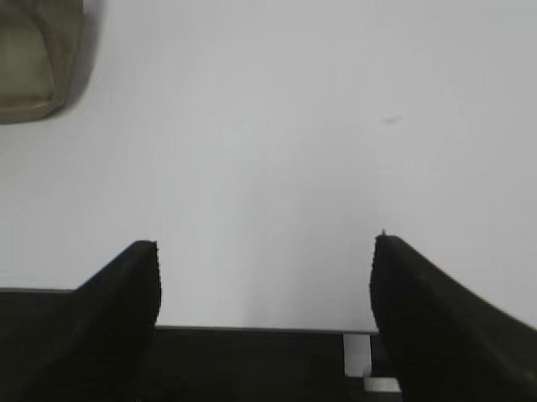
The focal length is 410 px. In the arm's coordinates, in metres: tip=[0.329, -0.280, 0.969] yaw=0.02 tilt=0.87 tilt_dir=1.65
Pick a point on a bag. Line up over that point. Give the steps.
Bag: at (39, 29)
Going straight down, the gripper lands at: (281, 335)
Error right in the image ≈ -0.190 m
Error up in the image ≈ 0.236 m
Image right, in the arm's axes = (cos(yaw), sin(yaw)) = (cos(0.02), sin(0.02)) = (1.000, 0.020)
Image up, in the arm's axes = (-sin(yaw), cos(yaw)) = (-0.020, 1.000)
Move = error right × image right + error up × image up = -0.190 × (1.000, 0.020) + 0.236 × (-0.020, 1.000) = (-0.195, 0.232) m
Goal = tip + move = (0.329, -0.280) + (-0.195, 0.232) = (0.134, -0.048) m
Length of the move = √((-0.195)² + 0.232²) = 0.303 m
Lined up before the move (within 0.02 m)? 0.303 ≥ 0.02, so no
